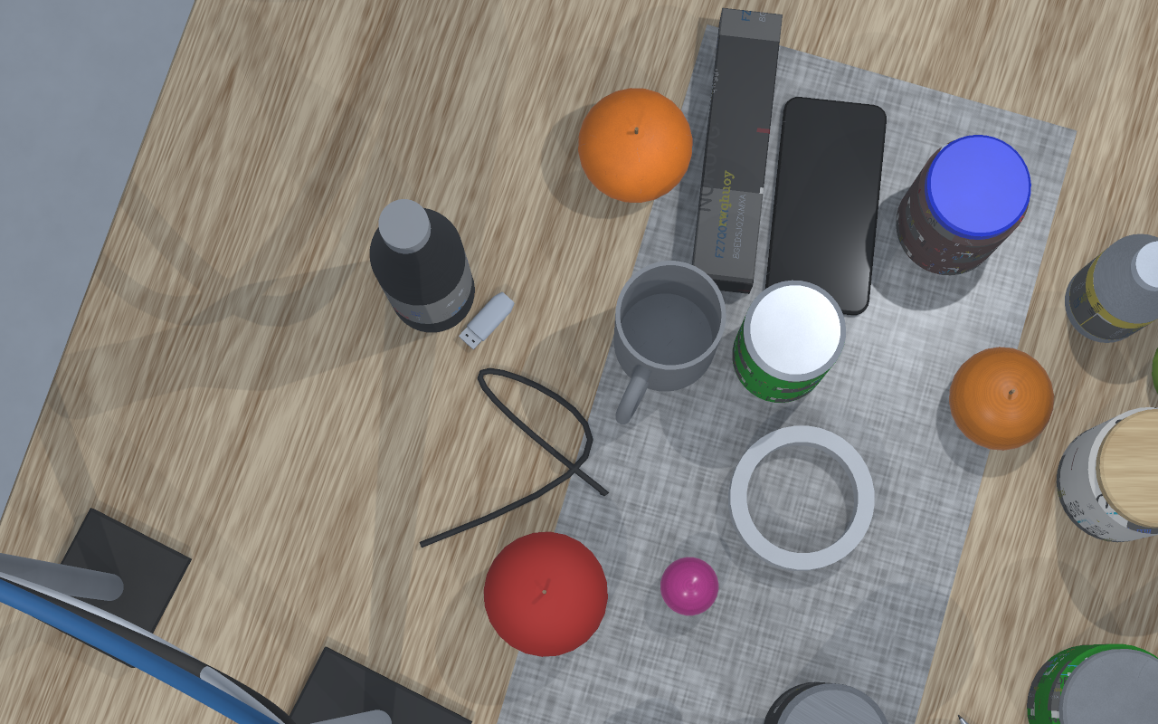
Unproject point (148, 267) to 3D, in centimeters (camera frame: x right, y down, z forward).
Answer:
(-30.3, -6.7, 151.0)

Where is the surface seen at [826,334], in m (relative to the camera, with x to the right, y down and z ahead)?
(0.159, -0.018, 1.376)

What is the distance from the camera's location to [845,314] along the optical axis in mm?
1499

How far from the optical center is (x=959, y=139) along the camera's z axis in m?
1.384

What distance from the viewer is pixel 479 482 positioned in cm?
148.7

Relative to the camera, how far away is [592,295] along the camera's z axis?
150.5 cm

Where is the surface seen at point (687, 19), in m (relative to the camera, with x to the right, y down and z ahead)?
(0.077, -0.245, 1.532)

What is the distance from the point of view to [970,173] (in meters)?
1.380

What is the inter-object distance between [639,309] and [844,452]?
174mm

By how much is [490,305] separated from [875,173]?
0.286 m

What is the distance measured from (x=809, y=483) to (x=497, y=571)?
23.1 centimetres

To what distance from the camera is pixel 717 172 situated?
1.477 meters

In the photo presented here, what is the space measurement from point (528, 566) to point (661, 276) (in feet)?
0.697

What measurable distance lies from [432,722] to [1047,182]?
0.571 metres

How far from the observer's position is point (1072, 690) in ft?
4.467

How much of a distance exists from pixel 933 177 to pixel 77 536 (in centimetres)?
62.6

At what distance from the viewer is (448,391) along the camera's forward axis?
4.908ft

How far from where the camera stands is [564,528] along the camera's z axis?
4.859ft
